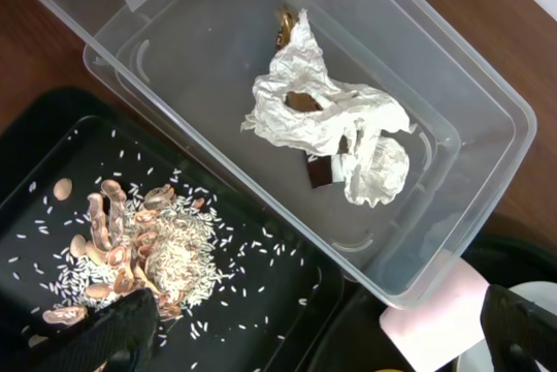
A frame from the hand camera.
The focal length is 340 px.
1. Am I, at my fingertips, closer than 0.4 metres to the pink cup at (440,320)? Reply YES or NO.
YES.
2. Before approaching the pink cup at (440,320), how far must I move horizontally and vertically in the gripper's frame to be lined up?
Right by 0.095 metres, down by 0.141 metres.
